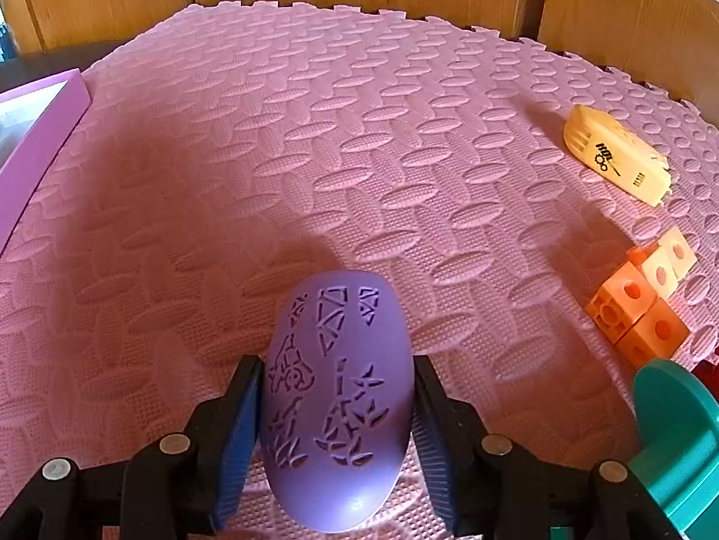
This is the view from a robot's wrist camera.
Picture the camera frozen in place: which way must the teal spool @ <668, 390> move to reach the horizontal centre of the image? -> left
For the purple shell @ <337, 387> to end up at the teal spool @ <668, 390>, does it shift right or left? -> right
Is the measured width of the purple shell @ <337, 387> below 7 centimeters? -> yes
